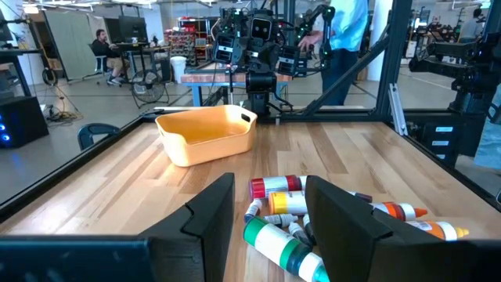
Lining up the fingers on the yellow cap seen at (462,231) means moving them 0.246 m to the right and 0.150 m down.
To bring the jaws onto the orange-yellow bottle seen at (441,229) vertically in the wrist view, the gripper should travel 0.140 m down.
To be in line with the orange-yellow bottle seen at (441,229), the fingertips should slide 0.210 m to the right.
The forward offset of the yellow cap seen at (462,231) from the gripper's fingertips along the gripper's axis is 0.155 m.
